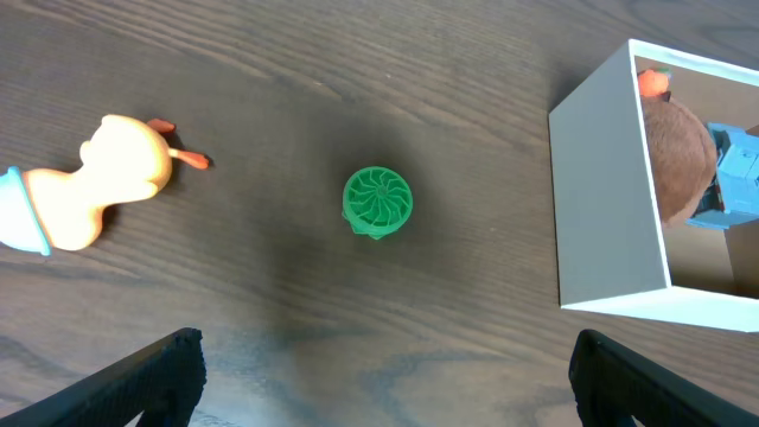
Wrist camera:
[request] Would the box at (620, 278) be cut away before the middle if you cropped the photo bit by bit from its left side?
[reply] No.
[request] To keep clear of the yellow duck toy at (53, 201), should the operator jog the gripper to the right or left, as seen in the camera image?
[reply] Right.
[request] Seen from the camera, in which direction would pushing the green round toy at (377, 202) sideways first bring it nearer to the yellow duck toy at (53, 201): right or left?
[reply] Left.
[request] Which side edge, right or left, would the box at (620, 278) leave the frame through if it took the shortest horizontal path out?
[reply] Right.
